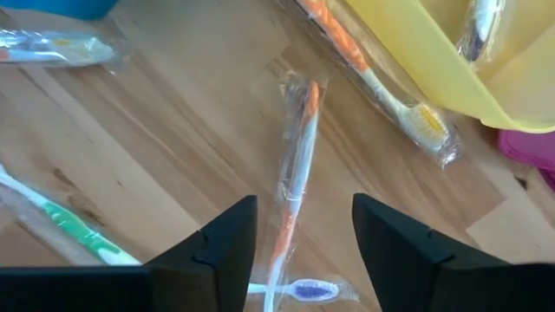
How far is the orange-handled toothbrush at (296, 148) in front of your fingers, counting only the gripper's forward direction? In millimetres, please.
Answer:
The approach-axis offset between the TCP and the orange-handled toothbrush at (296, 148) is 69 mm.
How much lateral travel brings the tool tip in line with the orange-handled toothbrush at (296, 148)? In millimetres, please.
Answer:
With respect to the gripper tips, the lateral displacement of the orange-handled toothbrush at (296, 148) is 3 mm left.
